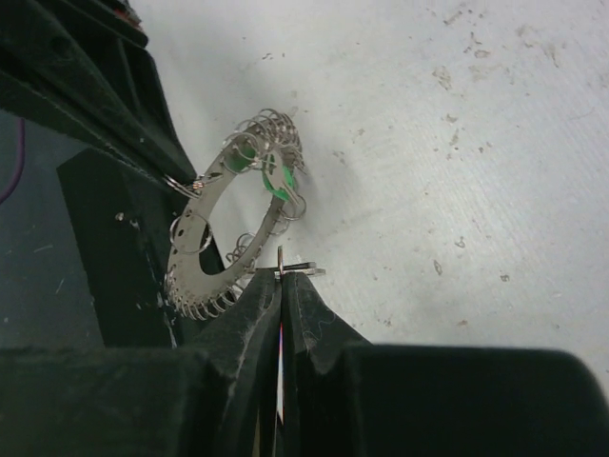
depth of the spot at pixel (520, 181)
Roughly 30 centimetres from the viewpoint.
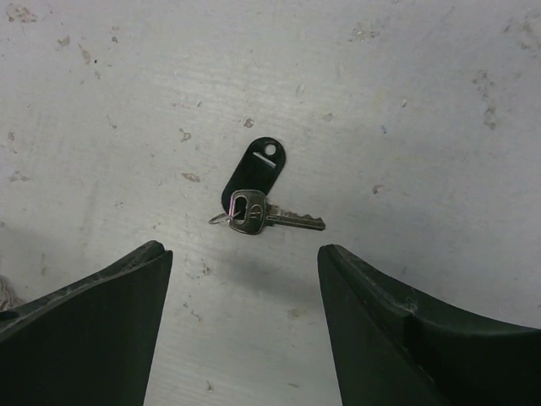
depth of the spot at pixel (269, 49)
Roughly 20 centimetres from the viewpoint.
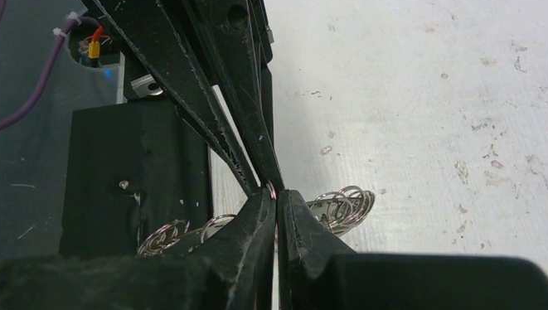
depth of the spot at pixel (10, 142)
Roughly 36 centimetres from the viewpoint.
